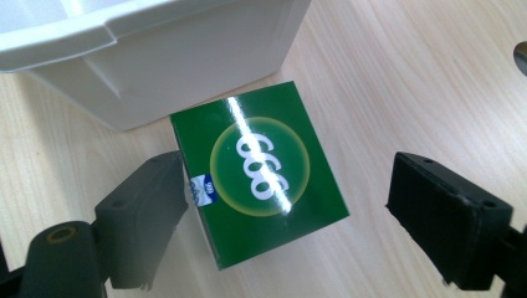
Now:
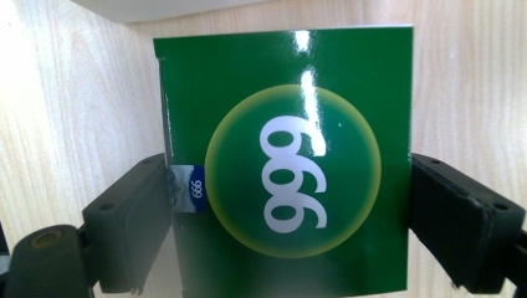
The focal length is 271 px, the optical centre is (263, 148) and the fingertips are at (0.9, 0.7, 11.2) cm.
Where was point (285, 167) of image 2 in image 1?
[255, 160]
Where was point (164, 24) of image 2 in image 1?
[153, 124]
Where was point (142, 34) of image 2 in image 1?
[138, 135]
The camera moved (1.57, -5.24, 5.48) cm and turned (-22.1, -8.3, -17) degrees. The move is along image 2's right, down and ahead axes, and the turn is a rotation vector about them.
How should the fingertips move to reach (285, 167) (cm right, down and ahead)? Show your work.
Same point in image 1: (255, 160)
Lens distortion: small
Corrected for the turn = (255, 160) rotated by (22.1, 8.3, 17) degrees = (308, 56)
Disparity in y = 56 - 167 = -111 px
Pixels from centre = 56 - 148 = -92 px
Depth = (focal length * move down - pixels from centre * move ahead) / disparity = (271 * (-5.24) - (-92) * 5.48) / (-111) = (-1420.04 - (-504.16)) / (-111) = -915.88 / (-111) = 8.3 cm
Right of the camera = (x - centre x) * depth / focal length = (285 - 263) * 8.3 / 271 = 0.7 cm
Down from the camera = (y - centre y) * depth / focal length = (167 - 148) * 8.3 / 271 = 0.6 cm
From the fingertips = (right, down, depth) - fingertips = (0.7, 0.6, 8.3) - (0.9, 0.7, 11.2) = (-0.2, -0.1, -2.9) cm
Would the fingertips close on that exact spot? maybe
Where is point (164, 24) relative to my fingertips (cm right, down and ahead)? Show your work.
Same point in image 1: (153, 124)
Lens distortion: small
Corrected for the turn = (153, 124) rotated by (22.1, 8.3, 17) degrees = (214, -16)
Disparity in x = 214 - 164 = 50 px
Pixels from centre = 214 - 263 = -49 px
Depth = (focal length * move right - pixels from centre * move ahead) / disparity = (271 * 1.57 - (-49) * 5.48) / 50 = (425.47 - (-268.52)) / 50 = 693.99 / 50 = 13.9 cm
Right of the camera = (x - centre x) * depth / focal length = (164 - 263) * 13.9 / 271 = -5.1 cm
Down from the camera = (y - centre y) * depth / focal length = (24 - 148) * 13.9 / 271 = -6.4 cm
From the fingertips = (right, down, depth) - fingertips = (-5.1, -6.4, 13.9) - (0.9, 0.7, 11.2) = (-6.0, -7.1, 2.7) cm
Would the fingertips close on that exact spot? no
